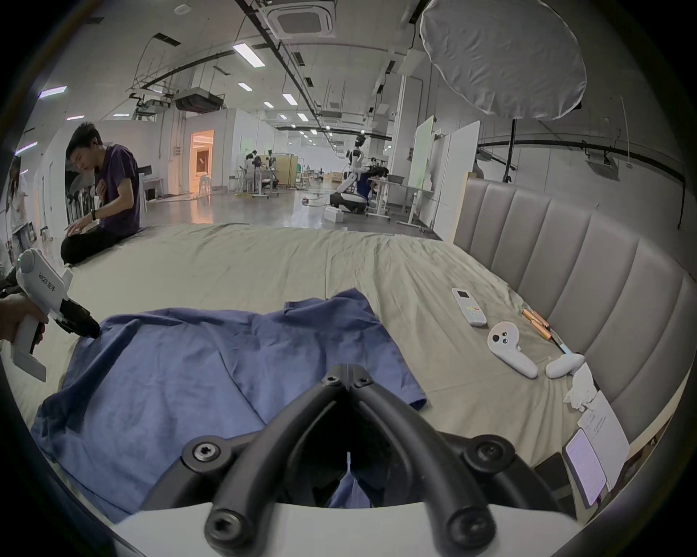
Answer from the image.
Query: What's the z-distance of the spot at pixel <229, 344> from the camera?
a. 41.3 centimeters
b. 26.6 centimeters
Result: b
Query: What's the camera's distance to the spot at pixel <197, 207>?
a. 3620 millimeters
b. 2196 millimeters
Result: a
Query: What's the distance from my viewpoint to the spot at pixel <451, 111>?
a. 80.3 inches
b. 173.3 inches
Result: b
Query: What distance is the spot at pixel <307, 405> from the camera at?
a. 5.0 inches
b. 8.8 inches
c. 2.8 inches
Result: c
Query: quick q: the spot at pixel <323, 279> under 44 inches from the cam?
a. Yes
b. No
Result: a
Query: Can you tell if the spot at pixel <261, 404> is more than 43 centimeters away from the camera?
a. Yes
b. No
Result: b
